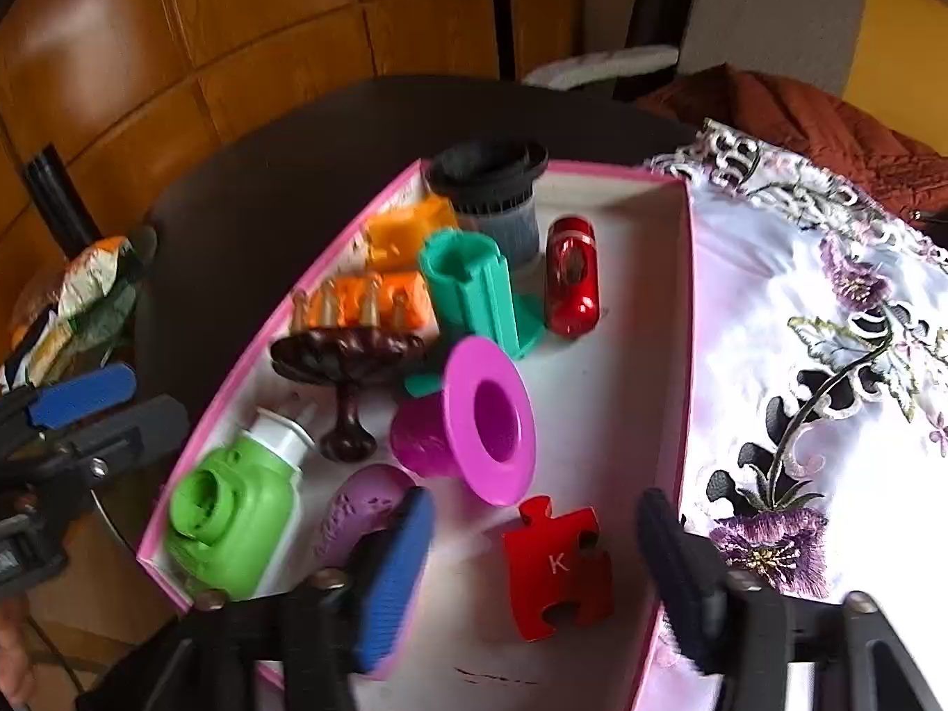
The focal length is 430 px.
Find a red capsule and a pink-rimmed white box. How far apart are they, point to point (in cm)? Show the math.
Red capsule: at (572, 276), depth ≈ 18.8 cm
Pink-rimmed white box: at (683, 342), depth ≈ 16.4 cm
Gap in the image plane ≈ 5.3 cm
Depth gap = 18.8 − 16.4 = 2.4 cm
Straight-line distance = √(gap in the image plane² + depth gap²) = √(5.3² + 2.4²) = 5.8 cm
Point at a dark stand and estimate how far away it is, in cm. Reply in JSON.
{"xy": [349, 356], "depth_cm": 13.6}
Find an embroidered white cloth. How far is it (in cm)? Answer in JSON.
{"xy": [885, 425], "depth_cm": 15.7}
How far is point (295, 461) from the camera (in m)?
0.144
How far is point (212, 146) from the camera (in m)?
0.560
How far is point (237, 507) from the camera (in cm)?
11.6
